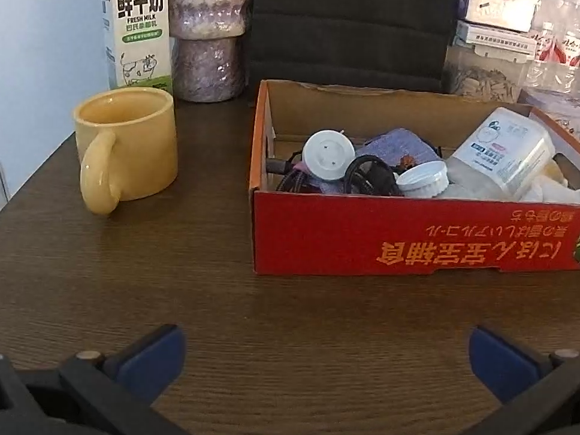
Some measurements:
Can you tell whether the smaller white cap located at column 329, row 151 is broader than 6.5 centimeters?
nope
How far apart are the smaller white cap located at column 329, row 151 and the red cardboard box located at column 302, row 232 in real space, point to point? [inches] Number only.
3
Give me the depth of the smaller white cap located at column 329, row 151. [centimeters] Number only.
35
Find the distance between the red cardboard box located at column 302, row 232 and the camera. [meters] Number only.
0.30
